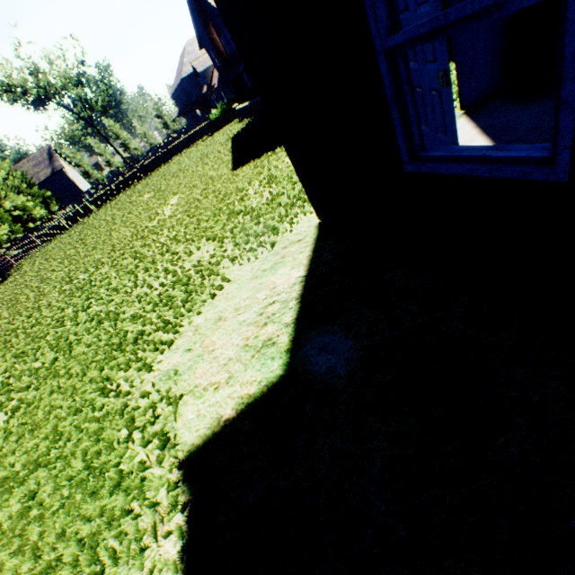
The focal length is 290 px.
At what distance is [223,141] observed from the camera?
58.2 feet

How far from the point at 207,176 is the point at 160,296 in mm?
7603

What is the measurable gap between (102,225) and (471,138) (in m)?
16.6

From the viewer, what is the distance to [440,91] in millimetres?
3287

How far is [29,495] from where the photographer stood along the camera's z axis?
282 cm

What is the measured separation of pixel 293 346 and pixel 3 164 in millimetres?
48833

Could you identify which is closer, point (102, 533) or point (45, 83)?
point (102, 533)

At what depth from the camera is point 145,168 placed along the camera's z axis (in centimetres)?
2702

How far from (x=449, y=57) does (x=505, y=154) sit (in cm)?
794

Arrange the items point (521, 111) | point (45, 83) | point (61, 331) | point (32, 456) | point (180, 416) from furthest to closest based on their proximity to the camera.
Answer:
point (45, 83)
point (61, 331)
point (521, 111)
point (32, 456)
point (180, 416)

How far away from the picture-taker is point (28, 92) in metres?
43.7

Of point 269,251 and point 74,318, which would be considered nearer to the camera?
point 269,251

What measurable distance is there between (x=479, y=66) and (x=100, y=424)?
717 cm

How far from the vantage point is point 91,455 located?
2.84m

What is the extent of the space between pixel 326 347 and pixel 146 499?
1865 millimetres

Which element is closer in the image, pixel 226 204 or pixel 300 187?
pixel 300 187

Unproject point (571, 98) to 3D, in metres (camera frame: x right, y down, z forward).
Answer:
(1.18, -0.79, 1.20)

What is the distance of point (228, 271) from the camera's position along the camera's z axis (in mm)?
4484

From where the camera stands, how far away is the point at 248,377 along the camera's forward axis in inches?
106

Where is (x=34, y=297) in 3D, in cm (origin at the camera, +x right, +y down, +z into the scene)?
(-871, 36, 990)

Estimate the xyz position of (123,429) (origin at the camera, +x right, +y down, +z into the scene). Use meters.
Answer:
(-1.71, 1.48, 3.00)

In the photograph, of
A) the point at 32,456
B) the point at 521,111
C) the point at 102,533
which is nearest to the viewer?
the point at 102,533

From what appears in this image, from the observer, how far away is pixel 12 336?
7.70 meters
